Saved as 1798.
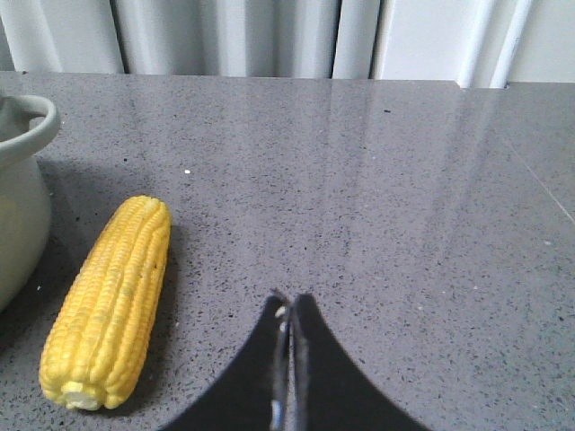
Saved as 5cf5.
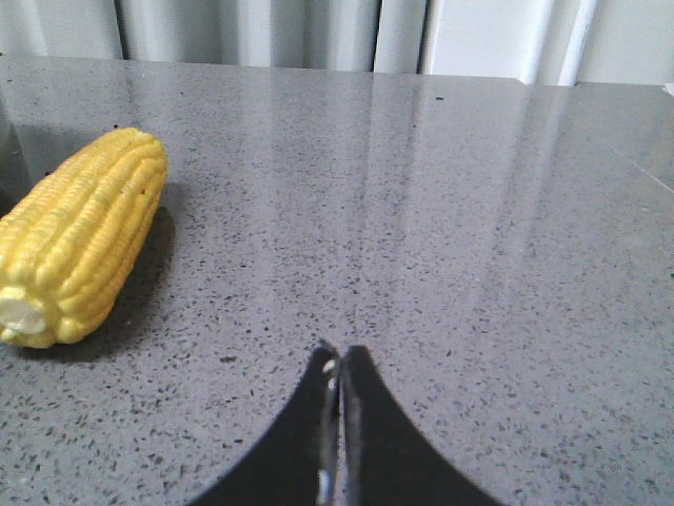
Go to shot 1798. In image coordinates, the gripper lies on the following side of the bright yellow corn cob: right.
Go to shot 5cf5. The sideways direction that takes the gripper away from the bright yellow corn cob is right.
